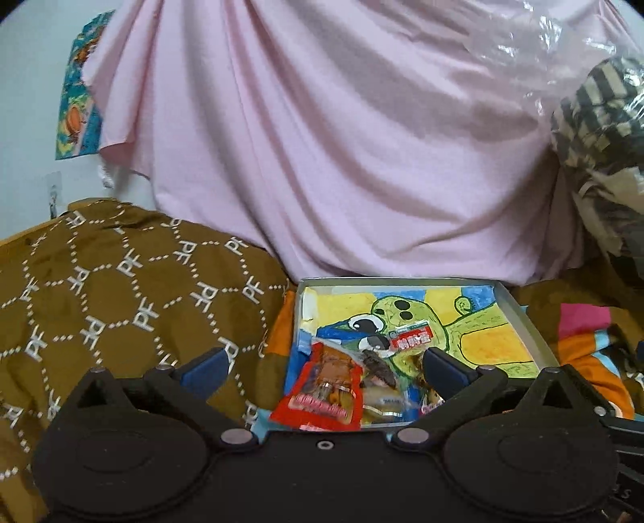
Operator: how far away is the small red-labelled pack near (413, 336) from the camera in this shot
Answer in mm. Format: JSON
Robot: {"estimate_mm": 386}
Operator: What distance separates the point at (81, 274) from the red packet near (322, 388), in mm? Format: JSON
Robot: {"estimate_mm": 311}
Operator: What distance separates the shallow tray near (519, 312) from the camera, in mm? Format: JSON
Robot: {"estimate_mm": 411}
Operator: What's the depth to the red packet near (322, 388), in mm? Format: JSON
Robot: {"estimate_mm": 285}
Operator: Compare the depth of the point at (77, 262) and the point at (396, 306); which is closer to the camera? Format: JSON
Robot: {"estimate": "point at (77, 262)"}
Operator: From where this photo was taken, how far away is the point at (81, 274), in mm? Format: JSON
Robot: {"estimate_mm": 273}
